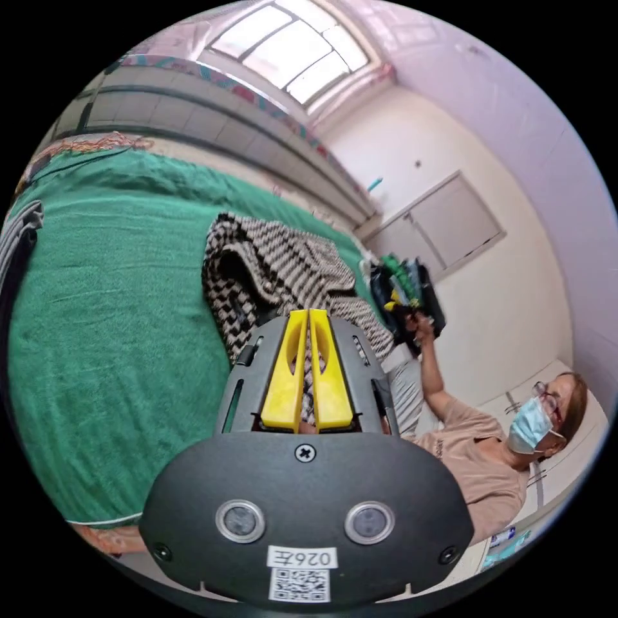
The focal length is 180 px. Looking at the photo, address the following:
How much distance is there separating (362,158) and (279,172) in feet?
8.222

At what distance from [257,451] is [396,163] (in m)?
3.973

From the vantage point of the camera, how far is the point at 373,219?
2943 millimetres

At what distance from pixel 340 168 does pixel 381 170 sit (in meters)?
1.745

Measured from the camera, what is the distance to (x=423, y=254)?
8.714 ft

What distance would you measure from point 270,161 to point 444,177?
2.960 m

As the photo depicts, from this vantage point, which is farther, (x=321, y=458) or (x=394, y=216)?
(x=394, y=216)

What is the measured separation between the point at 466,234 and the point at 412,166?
151.4cm

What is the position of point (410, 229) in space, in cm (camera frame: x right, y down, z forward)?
(171.7, -147.2, 266.0)

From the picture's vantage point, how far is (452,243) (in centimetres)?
233.6

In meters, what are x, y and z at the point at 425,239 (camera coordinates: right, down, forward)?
(1.939, -1.273, 2.572)

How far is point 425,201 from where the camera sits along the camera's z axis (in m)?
2.375

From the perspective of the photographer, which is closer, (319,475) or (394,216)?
(319,475)

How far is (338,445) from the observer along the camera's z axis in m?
0.049

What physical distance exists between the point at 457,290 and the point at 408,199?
5.771 feet

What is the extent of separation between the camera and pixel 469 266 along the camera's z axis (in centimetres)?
225.6

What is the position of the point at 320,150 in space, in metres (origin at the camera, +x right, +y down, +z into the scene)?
(0.086, -1.508, 1.267)

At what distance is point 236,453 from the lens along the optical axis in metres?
0.045

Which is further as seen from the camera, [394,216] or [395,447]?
[394,216]

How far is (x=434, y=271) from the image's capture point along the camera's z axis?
2611 mm

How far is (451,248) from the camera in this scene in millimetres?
2363
